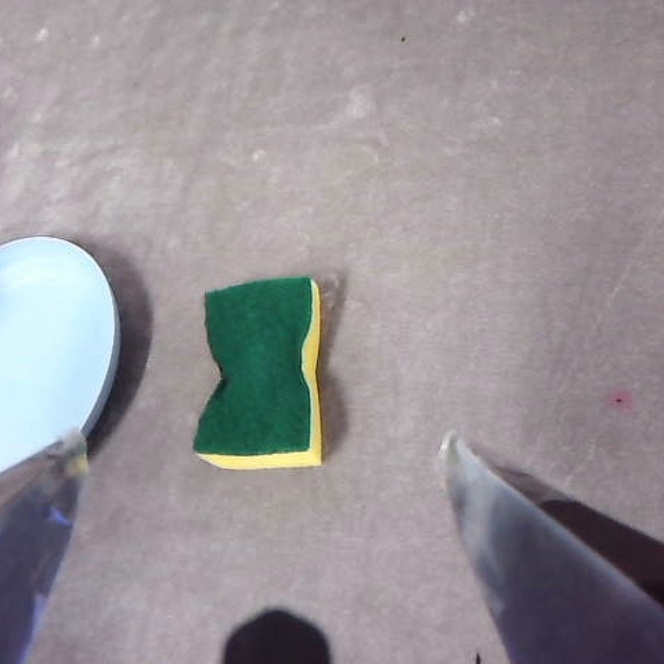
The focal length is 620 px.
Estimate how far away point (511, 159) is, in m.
0.356
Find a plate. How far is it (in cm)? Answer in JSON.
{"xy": [4, 365], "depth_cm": 45.4}
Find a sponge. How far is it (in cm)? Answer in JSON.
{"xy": [260, 418], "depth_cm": 32.6}
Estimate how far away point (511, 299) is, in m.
0.326
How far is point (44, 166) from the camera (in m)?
0.532
